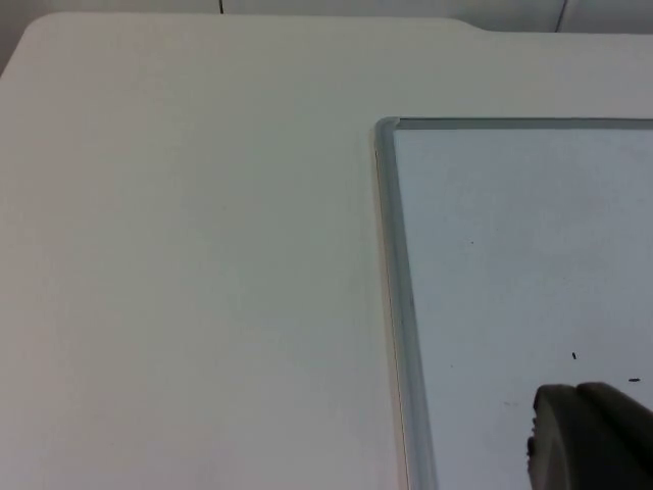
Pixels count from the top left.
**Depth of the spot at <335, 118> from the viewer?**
60.4 centimetres or so.

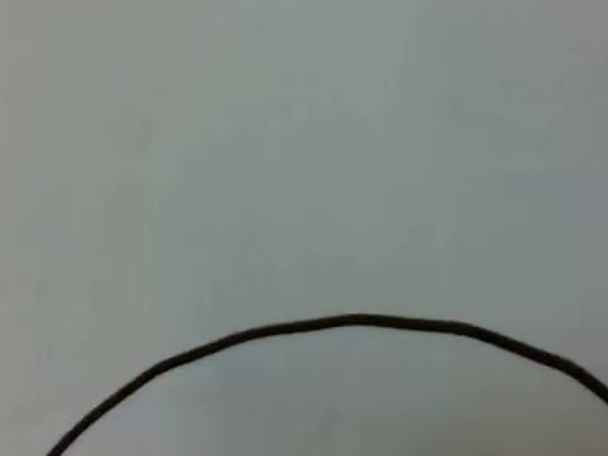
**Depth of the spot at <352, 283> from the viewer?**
15.7 centimetres or so.

